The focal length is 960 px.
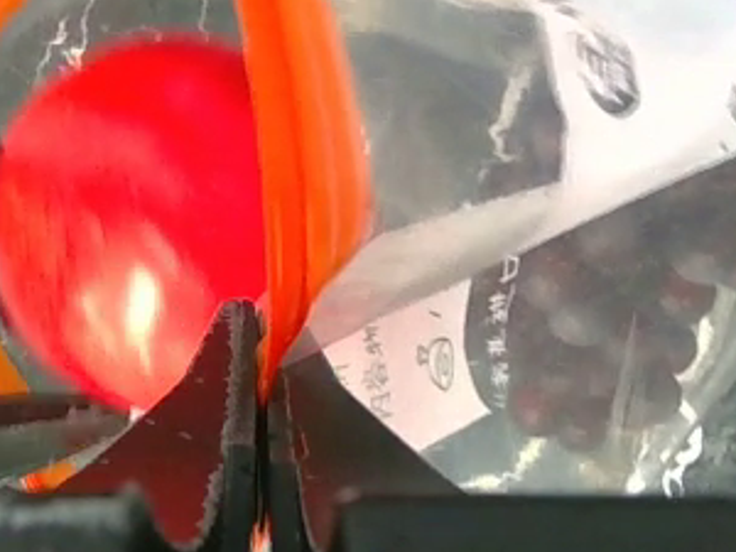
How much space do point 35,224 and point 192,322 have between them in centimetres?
4.0

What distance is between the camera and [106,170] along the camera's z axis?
0.172m

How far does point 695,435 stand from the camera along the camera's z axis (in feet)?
1.177

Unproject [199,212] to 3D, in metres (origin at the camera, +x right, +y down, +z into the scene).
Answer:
(-0.029, -0.011, 0.166)

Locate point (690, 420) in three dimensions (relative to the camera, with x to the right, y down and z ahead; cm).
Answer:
(11.3, 5.1, 35.8)

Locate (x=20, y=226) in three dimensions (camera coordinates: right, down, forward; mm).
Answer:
(-67, -9, 181)

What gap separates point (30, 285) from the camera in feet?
0.590

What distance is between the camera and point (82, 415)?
17.8 centimetres

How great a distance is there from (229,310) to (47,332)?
57 mm

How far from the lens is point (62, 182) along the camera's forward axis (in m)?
0.176

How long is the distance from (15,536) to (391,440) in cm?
6.3

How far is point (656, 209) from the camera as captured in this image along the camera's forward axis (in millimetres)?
330

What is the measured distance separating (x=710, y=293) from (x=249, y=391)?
0.876 ft

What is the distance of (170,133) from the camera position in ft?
0.560

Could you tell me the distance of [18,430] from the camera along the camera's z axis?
0.170 m

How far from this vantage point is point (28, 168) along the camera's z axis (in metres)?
0.181
